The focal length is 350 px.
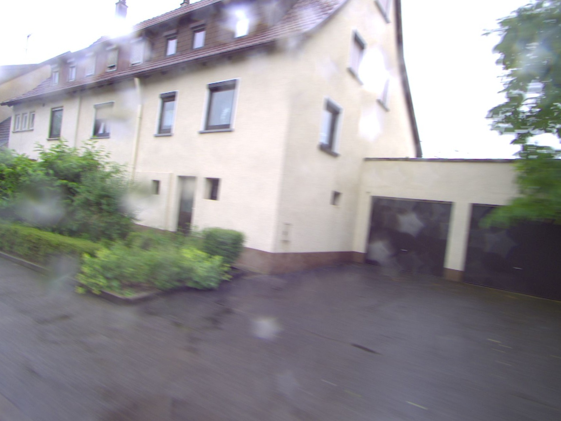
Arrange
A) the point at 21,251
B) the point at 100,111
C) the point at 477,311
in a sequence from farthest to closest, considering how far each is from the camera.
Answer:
the point at 100,111, the point at 477,311, the point at 21,251

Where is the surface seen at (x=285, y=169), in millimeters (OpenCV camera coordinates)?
(116, -877, 7865)

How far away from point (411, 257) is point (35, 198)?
1001 cm

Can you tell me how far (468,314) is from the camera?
6415mm

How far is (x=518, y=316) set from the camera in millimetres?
6749

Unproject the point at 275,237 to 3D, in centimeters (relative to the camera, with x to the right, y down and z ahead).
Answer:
(-13, 58, 781)

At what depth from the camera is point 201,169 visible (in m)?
9.36

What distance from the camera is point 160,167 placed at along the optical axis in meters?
10.5

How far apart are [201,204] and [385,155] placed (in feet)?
24.8

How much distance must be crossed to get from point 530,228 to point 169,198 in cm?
981

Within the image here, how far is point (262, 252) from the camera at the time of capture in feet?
25.9

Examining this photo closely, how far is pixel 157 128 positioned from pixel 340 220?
6.30 metres

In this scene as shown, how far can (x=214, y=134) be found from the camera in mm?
9146

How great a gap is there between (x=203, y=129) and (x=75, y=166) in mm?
3343

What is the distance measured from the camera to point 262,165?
8141 mm

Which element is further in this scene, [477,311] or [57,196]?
[57,196]

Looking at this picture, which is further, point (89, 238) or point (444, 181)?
point (444, 181)

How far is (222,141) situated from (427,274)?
704 cm

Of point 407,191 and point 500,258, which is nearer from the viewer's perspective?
point 500,258

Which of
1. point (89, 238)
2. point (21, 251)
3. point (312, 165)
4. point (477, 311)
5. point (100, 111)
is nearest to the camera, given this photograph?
point (21, 251)

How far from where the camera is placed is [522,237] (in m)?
9.28

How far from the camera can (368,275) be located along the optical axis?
31.1ft

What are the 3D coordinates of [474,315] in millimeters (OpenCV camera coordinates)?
(3548, 1863, 6416)
